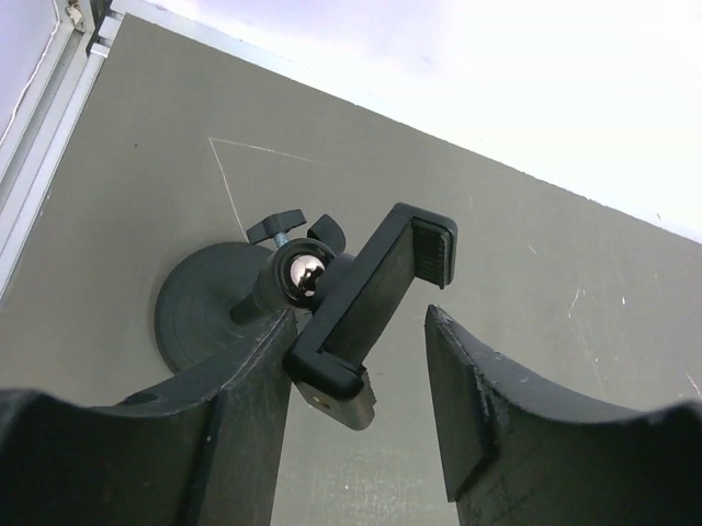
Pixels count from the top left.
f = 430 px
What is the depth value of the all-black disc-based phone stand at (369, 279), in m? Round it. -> 0.13 metres
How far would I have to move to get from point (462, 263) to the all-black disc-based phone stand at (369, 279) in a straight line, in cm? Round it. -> 29 centimetres
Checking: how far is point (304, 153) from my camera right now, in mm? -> 376 millimetres
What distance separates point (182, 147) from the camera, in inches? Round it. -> 13 inches
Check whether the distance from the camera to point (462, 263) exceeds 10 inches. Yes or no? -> yes
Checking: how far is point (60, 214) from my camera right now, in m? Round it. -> 0.29 metres
